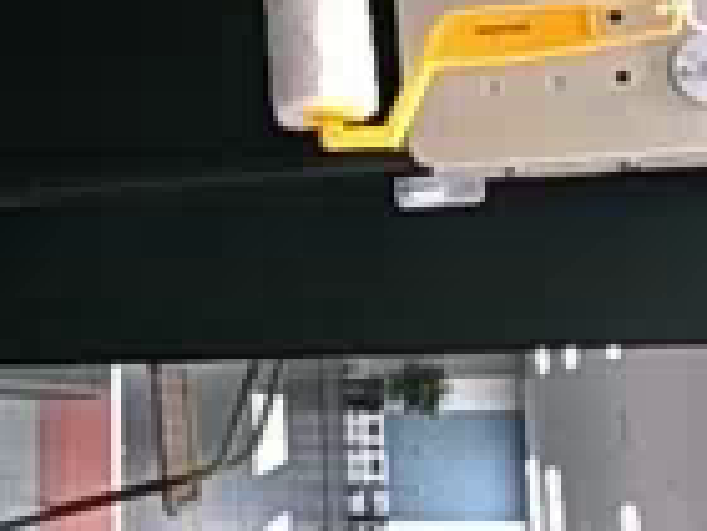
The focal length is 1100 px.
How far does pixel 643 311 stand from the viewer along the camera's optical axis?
59.5 cm

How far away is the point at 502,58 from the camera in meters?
0.46

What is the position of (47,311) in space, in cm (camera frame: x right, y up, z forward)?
(-17.9, -2.8, 62.8)

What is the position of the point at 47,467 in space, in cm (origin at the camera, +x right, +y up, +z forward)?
(-73.1, -49.0, 259.1)

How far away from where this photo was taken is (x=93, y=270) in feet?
2.06

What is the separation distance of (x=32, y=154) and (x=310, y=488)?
4161mm

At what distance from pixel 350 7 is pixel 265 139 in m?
0.19

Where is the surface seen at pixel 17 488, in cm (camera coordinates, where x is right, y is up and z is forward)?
(-74.1, -49.7, 237.9)

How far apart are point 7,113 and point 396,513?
13.852 ft

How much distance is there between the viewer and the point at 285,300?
0.61 metres

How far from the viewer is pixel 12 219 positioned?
63.7 cm

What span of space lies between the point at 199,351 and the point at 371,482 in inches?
163.98

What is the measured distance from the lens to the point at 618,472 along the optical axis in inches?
160.10

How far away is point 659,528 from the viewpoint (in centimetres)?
388.9

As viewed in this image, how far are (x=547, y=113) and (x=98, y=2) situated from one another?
275mm

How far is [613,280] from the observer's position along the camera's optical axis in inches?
23.54

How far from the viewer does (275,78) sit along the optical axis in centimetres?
44.5

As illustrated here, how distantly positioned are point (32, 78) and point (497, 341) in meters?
0.31
